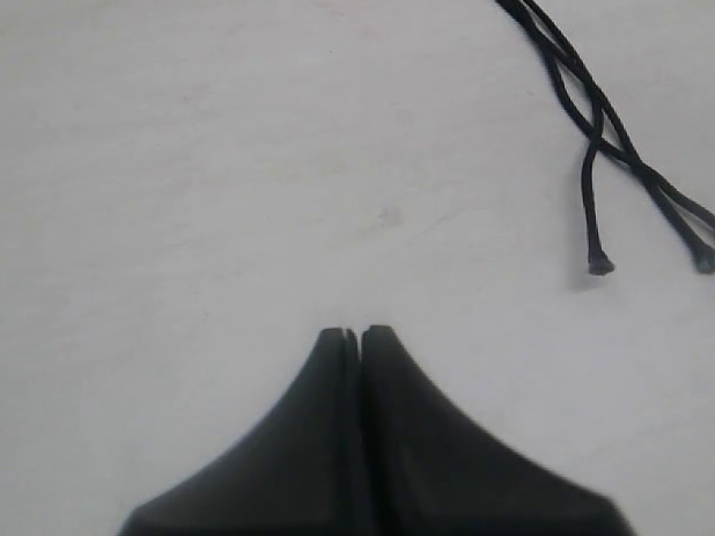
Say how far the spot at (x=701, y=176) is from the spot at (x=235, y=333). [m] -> 0.362 m
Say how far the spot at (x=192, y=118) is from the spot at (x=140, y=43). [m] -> 0.090 m
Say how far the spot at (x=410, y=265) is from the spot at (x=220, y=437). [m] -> 0.155 m
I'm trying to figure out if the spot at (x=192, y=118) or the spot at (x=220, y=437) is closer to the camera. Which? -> the spot at (x=220, y=437)
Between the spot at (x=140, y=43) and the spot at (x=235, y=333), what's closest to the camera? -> the spot at (x=235, y=333)
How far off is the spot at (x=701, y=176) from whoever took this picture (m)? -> 0.434 m
